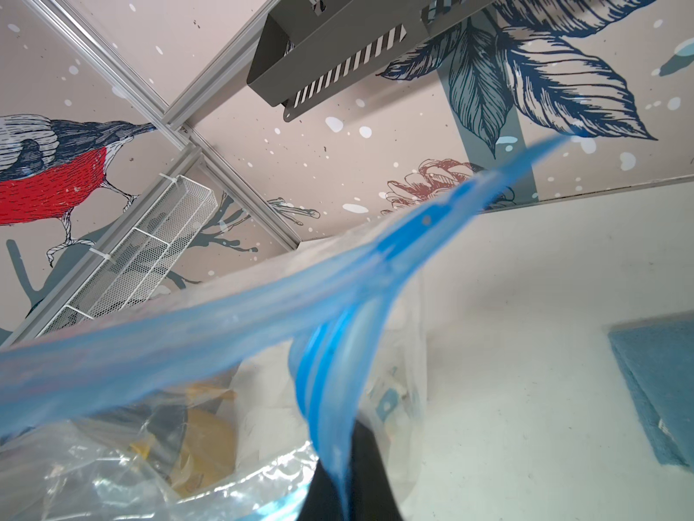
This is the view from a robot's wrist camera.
more distant: pixel [455, 373] or pixel [343, 428]: pixel [455, 373]
pixel [203, 88] depth (from camera): 52.2 cm
camera depth of pixel [433, 100]: 45.0 cm
